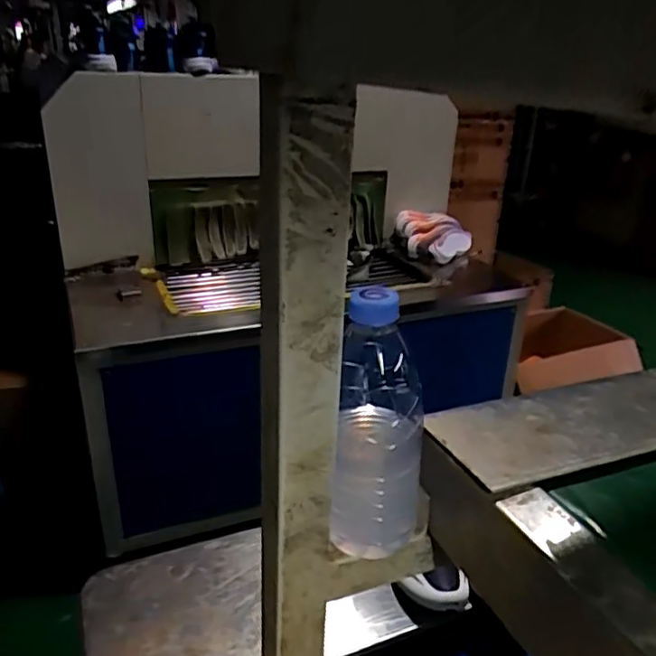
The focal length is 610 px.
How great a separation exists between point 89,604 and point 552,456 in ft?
2.03

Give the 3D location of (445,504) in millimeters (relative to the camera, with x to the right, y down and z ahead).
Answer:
(86, 129, 446)

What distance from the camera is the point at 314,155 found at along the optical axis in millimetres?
310

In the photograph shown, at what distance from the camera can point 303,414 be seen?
375 millimetres

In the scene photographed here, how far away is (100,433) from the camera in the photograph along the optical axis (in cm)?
151.4

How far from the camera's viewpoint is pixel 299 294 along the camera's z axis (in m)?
0.34

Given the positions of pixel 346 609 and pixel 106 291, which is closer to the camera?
pixel 346 609

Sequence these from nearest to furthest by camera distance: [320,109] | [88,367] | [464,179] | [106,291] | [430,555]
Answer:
[320,109], [430,555], [88,367], [106,291], [464,179]

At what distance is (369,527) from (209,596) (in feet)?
1.41

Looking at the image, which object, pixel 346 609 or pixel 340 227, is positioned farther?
pixel 346 609

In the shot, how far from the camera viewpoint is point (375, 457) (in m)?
0.41

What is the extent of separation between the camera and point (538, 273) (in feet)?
7.83

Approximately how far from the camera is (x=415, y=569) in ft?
1.56

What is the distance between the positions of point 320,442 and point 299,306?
0.10m

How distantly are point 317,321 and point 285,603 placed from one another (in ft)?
0.72

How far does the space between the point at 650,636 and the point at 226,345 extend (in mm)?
1222

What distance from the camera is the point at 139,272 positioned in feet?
5.69

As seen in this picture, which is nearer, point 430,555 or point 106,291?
point 430,555

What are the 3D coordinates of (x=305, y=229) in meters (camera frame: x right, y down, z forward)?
(-0.012, -0.052, 0.327)

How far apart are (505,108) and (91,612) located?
7.044 ft

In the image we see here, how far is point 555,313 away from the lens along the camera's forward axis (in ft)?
7.79

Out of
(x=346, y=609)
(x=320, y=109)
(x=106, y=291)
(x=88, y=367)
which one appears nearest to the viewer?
(x=320, y=109)

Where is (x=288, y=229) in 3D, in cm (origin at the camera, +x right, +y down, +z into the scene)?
(-2.1, -5.1, 31.9)
